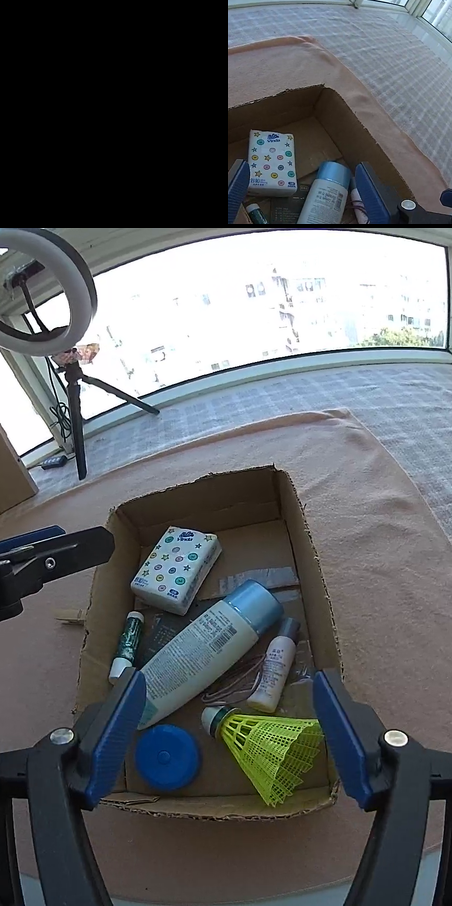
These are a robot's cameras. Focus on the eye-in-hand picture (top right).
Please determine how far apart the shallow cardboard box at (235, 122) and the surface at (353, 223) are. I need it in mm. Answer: 191 millimetres.
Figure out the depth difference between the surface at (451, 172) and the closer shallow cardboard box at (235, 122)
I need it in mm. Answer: 193 millimetres.
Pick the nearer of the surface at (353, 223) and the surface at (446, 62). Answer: The surface at (353, 223).
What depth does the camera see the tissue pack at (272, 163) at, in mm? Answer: 206 millimetres.
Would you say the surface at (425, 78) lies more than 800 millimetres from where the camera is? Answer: No.
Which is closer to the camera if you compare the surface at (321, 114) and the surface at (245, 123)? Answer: The surface at (245, 123).
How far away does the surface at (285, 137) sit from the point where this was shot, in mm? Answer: 235 millimetres.
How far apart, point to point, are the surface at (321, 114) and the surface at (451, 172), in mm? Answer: 333 millimetres.
